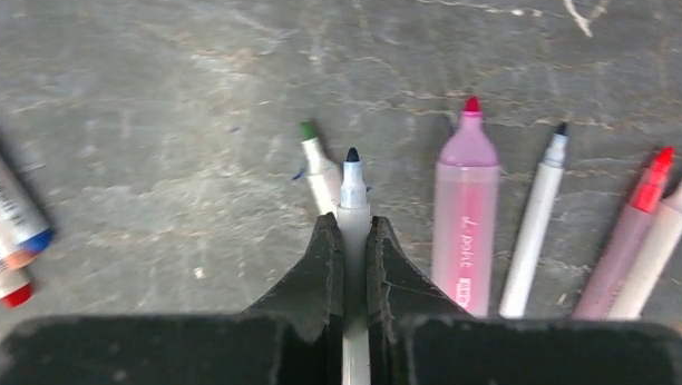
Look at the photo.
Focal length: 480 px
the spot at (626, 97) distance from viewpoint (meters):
0.175
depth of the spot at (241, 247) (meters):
0.212
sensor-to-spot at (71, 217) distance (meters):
0.218
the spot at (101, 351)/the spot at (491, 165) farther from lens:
spot at (491, 165)
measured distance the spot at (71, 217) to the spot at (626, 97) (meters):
0.235
